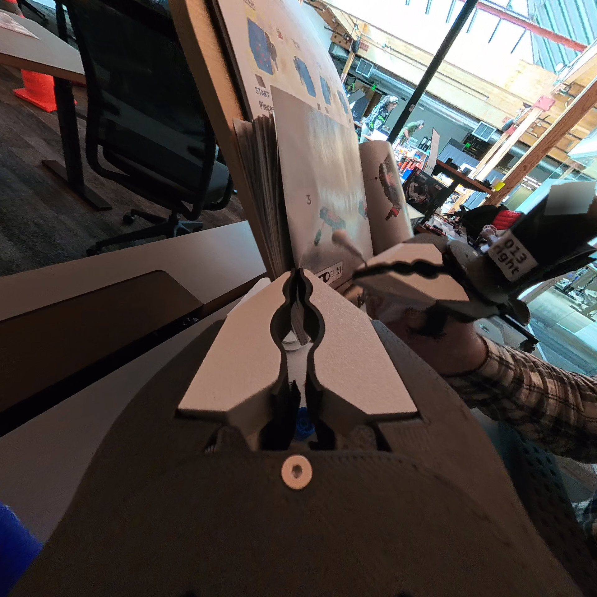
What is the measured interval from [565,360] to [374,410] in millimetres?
4295

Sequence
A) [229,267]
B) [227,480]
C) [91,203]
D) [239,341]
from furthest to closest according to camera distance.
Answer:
[91,203] → [229,267] → [239,341] → [227,480]

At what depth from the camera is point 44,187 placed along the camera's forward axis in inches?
56.89

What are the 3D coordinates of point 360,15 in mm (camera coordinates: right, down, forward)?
(1218, -5551, 4917)

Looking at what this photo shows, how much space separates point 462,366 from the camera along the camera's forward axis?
295mm

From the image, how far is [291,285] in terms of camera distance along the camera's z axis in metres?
0.122

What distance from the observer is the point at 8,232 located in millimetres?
1157

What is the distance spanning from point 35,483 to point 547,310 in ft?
17.615

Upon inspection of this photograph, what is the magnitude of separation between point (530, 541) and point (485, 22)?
24.252 feet

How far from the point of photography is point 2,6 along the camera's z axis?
183.8 centimetres

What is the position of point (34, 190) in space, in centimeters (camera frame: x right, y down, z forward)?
(-148.0, -60.5, 140.4)

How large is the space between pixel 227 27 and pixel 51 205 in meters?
1.862

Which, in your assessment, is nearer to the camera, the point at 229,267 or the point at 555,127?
the point at 229,267

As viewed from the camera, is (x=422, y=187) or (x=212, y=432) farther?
(x=422, y=187)

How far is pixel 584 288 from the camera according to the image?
389.8cm

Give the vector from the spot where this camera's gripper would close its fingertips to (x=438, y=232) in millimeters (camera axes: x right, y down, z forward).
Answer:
(949, -429, 1541)

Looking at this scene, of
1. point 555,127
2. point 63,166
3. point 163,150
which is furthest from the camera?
point 555,127

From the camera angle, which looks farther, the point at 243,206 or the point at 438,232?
the point at 438,232

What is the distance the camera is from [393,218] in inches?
11.53

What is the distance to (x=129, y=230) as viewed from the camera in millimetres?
1475

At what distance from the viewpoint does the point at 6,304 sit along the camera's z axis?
268 millimetres

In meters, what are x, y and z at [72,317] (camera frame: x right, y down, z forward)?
(-0.259, 0.022, 0.287)

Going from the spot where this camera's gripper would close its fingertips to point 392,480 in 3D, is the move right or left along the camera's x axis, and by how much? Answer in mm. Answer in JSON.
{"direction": "right", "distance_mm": 18}

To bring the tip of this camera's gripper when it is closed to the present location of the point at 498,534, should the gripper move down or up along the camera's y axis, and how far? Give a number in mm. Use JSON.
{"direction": "down", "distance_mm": 55}

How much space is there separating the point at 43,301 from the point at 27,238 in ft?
4.438

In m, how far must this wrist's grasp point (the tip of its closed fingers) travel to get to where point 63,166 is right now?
2.277

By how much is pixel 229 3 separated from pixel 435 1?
7.204 meters
